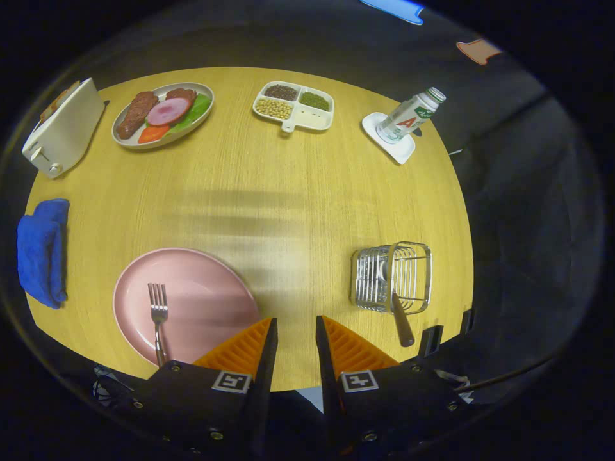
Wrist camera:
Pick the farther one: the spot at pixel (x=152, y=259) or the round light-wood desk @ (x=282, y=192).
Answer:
I think the round light-wood desk @ (x=282, y=192).
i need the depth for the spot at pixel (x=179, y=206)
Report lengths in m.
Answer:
0.259 m or so.
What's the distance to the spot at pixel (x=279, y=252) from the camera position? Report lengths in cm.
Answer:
I'd estimate 29.1 cm.
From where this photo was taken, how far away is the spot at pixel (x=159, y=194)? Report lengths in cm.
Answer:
The spot at pixel (x=159, y=194) sits about 25.2 cm away.
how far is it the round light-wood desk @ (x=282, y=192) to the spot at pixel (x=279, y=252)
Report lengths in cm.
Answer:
About 10.5 cm, straight-line.
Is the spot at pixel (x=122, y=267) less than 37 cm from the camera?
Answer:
yep
